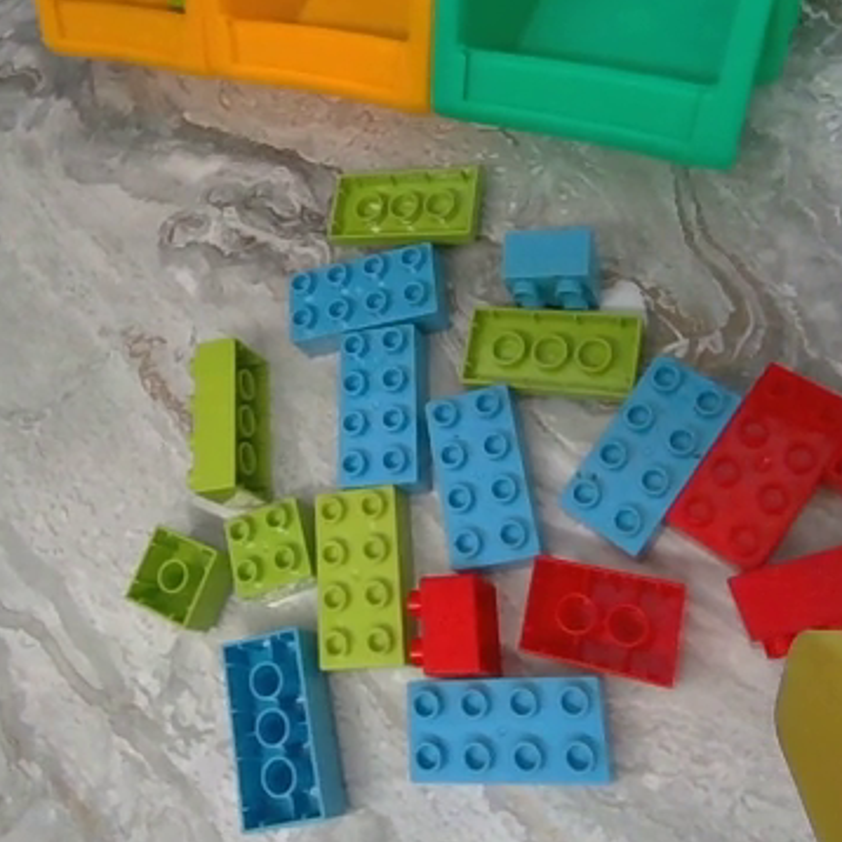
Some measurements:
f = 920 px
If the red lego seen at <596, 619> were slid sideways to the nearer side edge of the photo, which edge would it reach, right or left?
right

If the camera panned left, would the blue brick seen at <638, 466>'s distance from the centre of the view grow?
yes

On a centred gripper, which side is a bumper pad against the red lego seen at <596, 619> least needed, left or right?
left

